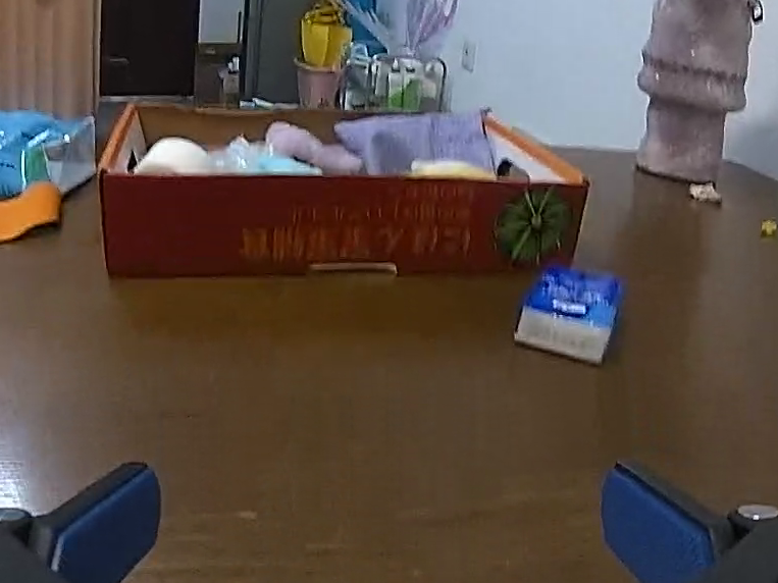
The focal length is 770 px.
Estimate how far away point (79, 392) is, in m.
0.34
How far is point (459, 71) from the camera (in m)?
2.19
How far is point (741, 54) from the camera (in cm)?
78.3
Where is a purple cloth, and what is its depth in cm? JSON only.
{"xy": [390, 140], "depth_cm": 63.5}
